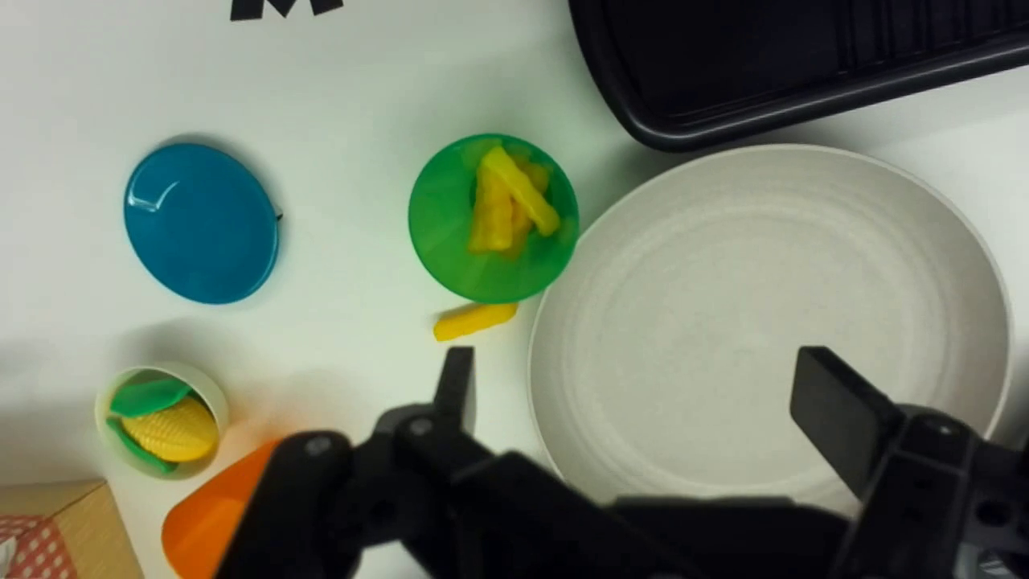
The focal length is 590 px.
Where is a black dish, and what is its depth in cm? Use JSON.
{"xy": [772, 72], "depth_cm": 30.6}
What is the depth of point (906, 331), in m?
0.338
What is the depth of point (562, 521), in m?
0.084
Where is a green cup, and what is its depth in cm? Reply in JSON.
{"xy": [439, 233], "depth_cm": 30.1}
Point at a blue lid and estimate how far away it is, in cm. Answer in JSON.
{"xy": [200, 225], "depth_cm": 36.1}
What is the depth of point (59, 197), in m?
0.371
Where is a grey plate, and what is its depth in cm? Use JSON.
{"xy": [739, 338], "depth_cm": 35.0}
